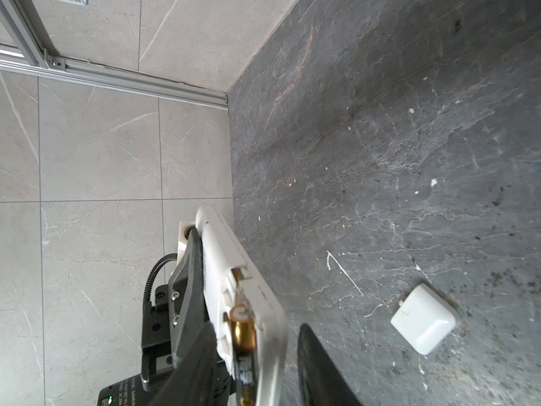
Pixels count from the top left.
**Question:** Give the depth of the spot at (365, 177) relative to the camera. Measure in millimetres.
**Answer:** 277

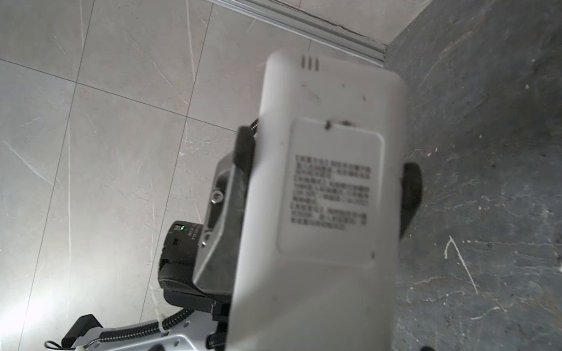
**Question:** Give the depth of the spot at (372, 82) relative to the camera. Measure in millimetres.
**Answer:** 95

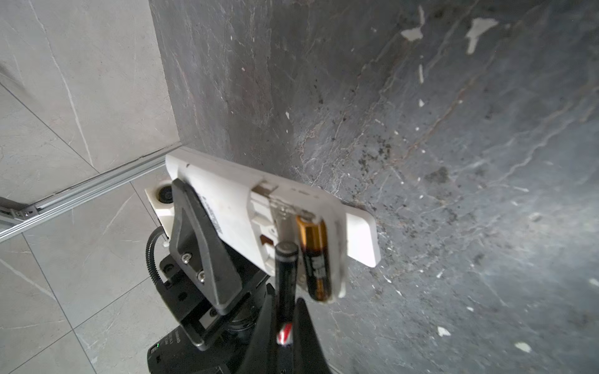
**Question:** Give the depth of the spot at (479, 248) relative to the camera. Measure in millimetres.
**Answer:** 119

